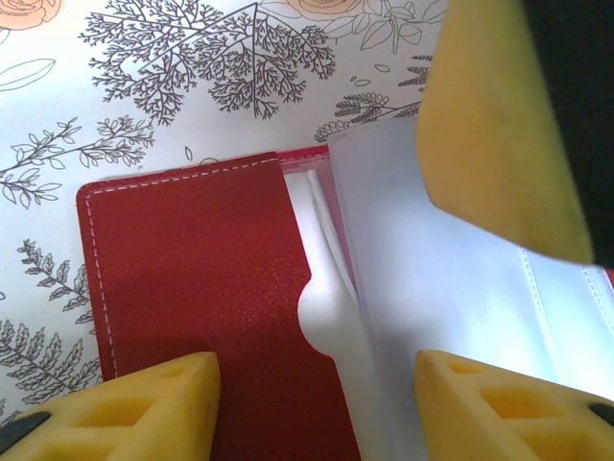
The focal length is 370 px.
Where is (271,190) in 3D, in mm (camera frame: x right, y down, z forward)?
(-12, -12, 112)

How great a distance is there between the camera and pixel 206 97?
12.4 cm

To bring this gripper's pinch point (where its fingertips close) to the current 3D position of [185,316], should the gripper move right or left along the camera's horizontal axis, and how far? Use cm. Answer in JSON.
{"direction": "left", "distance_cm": 3.5}

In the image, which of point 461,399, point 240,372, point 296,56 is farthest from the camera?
point 296,56

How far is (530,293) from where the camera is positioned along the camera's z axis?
0.11 m

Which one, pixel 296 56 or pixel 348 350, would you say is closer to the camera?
pixel 348 350

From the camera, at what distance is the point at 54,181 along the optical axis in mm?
111

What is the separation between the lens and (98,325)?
9.7 cm

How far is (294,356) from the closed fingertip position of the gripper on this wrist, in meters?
0.009

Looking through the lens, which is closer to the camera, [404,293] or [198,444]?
[198,444]

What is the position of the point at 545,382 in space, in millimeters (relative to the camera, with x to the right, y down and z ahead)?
(45, 29, 71)

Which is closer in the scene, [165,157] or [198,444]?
[198,444]

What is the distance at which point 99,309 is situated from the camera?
3.86 inches

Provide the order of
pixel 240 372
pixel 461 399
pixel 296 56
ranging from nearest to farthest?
1. pixel 461 399
2. pixel 240 372
3. pixel 296 56

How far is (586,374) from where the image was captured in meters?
0.11

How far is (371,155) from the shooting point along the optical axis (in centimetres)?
12.1

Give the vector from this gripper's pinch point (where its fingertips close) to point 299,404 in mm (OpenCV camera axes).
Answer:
(-5, 11, 3)

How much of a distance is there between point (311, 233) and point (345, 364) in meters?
0.04

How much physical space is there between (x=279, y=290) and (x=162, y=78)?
0.08 m

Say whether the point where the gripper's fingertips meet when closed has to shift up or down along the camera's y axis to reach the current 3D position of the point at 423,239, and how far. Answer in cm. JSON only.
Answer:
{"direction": "up", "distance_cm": 3.2}

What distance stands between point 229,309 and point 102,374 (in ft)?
0.12

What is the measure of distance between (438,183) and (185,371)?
0.06 metres

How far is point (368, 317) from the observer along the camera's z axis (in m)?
0.11

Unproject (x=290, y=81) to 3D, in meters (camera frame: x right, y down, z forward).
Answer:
(-0.007, -0.052, 0.130)

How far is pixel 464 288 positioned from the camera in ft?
0.36

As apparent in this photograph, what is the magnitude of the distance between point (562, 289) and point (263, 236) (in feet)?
0.31

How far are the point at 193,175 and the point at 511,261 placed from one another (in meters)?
0.10
